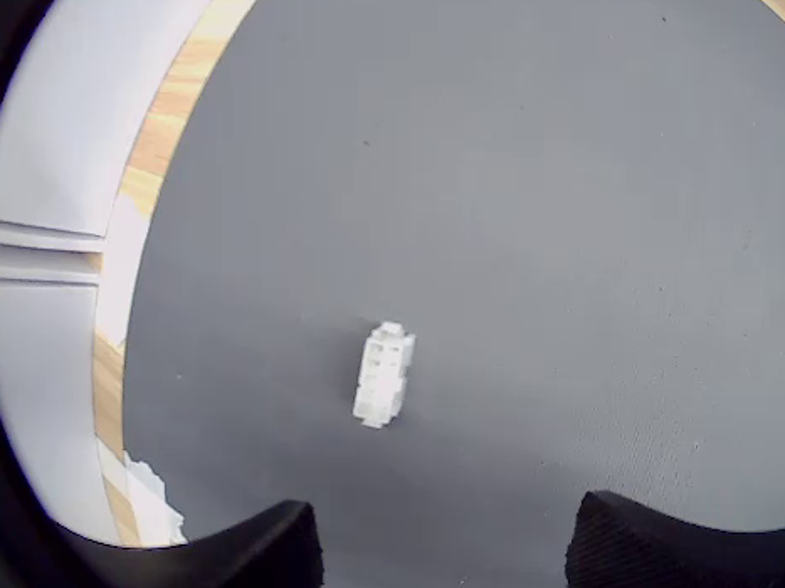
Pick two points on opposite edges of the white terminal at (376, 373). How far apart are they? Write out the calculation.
Physical span: about 1.2 cm
Edge pixels: (360, 370), (405, 379)
Span in pixels = sqrt((405 - 360)^2 + (379 - 370)^2) = 46 px
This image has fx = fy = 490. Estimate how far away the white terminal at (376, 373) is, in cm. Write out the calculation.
Depth = focal length * physical span / span in pixels = 490 * 1.2 / 46 = 12.8 cm
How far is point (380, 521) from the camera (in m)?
0.142
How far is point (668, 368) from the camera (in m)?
0.141
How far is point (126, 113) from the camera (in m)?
0.144
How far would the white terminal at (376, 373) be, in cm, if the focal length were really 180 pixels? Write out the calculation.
Depth = focal length * physical span / span in pixels = 180 * 1.2 / 46 = 4.7 cm
